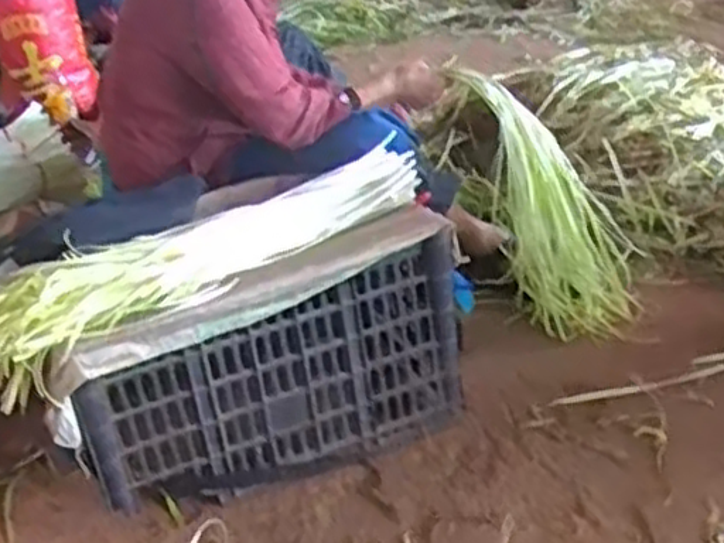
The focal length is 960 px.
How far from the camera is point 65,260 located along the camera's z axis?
1.098m

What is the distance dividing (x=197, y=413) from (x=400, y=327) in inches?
11.14

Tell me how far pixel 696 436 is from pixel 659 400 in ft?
0.306

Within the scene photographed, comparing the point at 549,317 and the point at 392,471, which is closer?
the point at 392,471

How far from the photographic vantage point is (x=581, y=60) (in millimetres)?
2094

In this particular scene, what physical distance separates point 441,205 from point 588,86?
2.285 feet

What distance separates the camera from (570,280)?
155.3cm

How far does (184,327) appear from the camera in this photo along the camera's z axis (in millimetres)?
1120

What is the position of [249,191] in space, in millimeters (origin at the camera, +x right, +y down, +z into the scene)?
(-160, -114, 1358)

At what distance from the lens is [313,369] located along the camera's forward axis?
121.4 centimetres

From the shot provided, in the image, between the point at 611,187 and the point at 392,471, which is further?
the point at 611,187

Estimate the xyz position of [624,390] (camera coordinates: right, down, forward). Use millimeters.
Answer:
(377, 172, 1382)

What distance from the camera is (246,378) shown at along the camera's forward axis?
1.179 metres

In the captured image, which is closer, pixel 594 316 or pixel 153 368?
pixel 153 368

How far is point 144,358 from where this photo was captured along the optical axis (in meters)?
1.104

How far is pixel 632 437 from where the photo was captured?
127.6cm

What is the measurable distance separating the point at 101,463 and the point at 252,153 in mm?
509

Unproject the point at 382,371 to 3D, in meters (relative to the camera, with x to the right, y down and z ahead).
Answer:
(0.027, 0.131, 1.260)

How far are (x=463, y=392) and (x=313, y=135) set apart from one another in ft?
1.495

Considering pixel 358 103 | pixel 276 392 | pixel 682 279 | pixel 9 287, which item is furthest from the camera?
pixel 682 279

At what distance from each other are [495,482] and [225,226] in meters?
0.467

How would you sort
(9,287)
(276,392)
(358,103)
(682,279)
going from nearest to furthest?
1. (9,287)
2. (276,392)
3. (358,103)
4. (682,279)

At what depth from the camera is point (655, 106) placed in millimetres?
1951
